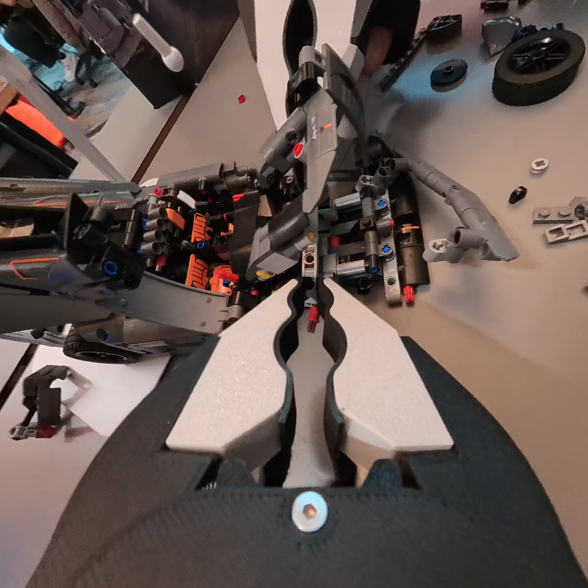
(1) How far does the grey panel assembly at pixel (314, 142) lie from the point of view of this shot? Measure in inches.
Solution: 4.9
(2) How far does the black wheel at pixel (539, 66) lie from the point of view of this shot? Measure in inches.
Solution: 6.6
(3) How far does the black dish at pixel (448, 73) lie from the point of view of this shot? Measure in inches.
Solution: 8.2
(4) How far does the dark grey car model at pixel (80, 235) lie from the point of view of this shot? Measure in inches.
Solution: 4.0
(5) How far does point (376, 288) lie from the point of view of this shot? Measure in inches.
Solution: 6.6
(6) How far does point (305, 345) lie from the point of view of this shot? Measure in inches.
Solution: 6.8
